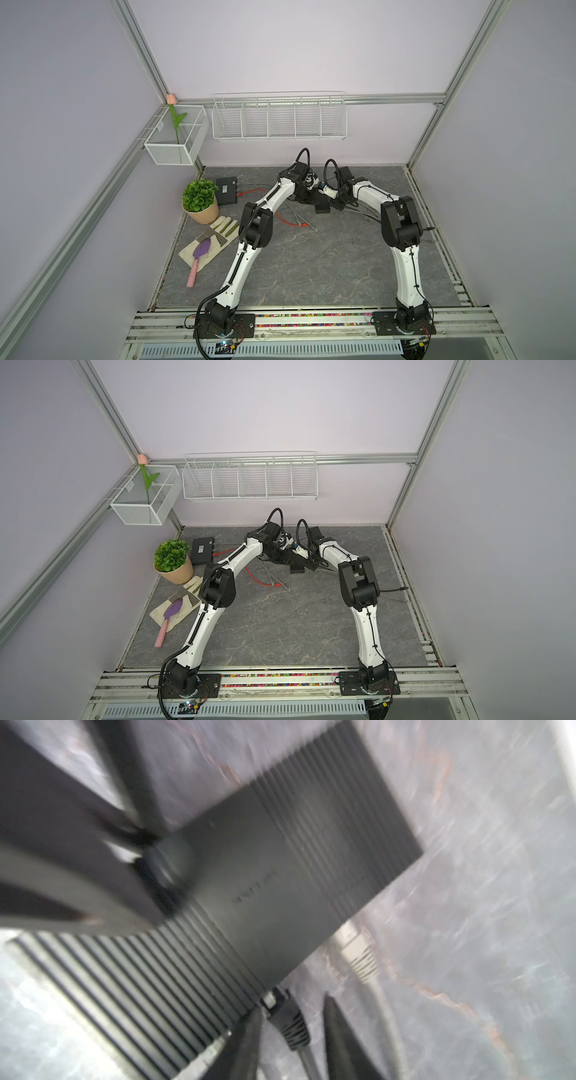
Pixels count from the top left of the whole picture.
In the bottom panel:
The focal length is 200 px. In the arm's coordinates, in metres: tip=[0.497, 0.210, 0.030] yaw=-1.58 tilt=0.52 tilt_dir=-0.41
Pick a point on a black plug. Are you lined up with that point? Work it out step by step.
Black plug: at (288, 1020)
Where the gripper would land: (288, 1008)
Offset right in the image ~ -0.002 m
Offset up in the image ~ -0.003 m
Image right, in the arm's axes = (cos(yaw), sin(yaw)) = (cos(-1.58), sin(-1.58)) = (-0.009, -1.000)
Image up, in the arm's axes = (-sin(yaw), cos(yaw)) = (1.000, -0.009)
Move = offset right * image right + offset up * image up = -0.002 * (-0.009, -1.000) + (-0.003) * (1.000, -0.009) = (-0.003, 0.002) m
Goal = tip + move = (0.497, 0.210) + (-0.003, 0.002) = (0.494, 0.212) m
Length of the move = sqrt((-0.003)**2 + 0.002**2) = 0.004 m
Lined up (within 0.02 m)? 0.004 < 0.02, so yes
